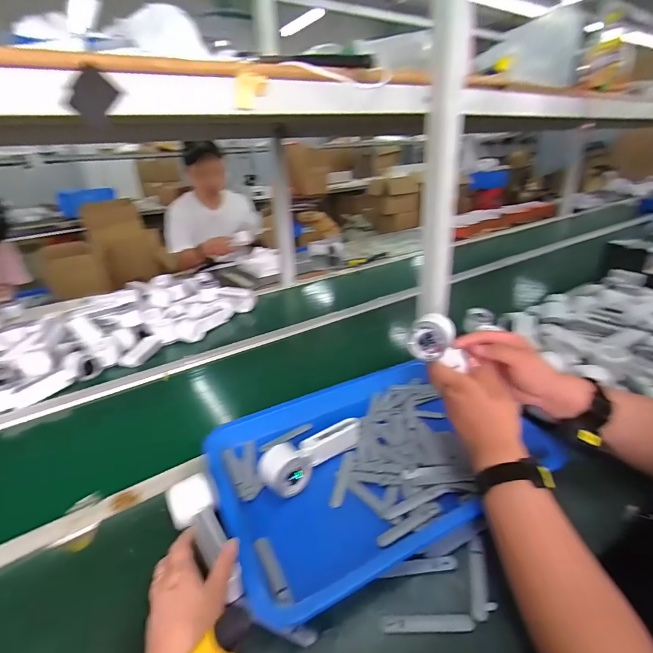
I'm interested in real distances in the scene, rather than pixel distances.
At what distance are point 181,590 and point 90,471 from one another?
1.688 ft

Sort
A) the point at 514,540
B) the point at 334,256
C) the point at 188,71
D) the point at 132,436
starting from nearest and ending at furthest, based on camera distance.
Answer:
the point at 514,540, the point at 188,71, the point at 132,436, the point at 334,256

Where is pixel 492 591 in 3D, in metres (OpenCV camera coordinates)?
(0.184, 0.292, 0.411)

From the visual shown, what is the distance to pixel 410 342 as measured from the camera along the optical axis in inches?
21.05

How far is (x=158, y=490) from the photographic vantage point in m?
0.567

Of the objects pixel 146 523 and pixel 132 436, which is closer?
pixel 146 523

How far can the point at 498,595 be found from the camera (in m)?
0.406

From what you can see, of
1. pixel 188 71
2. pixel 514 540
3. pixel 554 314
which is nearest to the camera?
pixel 514 540

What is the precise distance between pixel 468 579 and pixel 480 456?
0.448 feet

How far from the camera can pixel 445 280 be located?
0.746 metres

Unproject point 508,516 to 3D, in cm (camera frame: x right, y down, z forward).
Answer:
(19.8, 20.6, 40.3)

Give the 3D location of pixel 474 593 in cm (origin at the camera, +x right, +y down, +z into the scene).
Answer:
(16.4, 29.6, 41.2)

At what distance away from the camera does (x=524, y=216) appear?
2240mm

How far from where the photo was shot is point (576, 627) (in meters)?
0.333

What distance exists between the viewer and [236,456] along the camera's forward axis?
602 mm

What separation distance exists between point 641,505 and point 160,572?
0.696 meters

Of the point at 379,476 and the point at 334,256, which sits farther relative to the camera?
the point at 334,256

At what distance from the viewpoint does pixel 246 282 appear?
146.0 centimetres

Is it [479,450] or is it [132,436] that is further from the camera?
[132,436]

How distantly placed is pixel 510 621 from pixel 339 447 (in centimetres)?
29.2

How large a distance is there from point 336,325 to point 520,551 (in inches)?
36.50

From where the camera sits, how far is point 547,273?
1457mm

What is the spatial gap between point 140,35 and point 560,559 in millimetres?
994
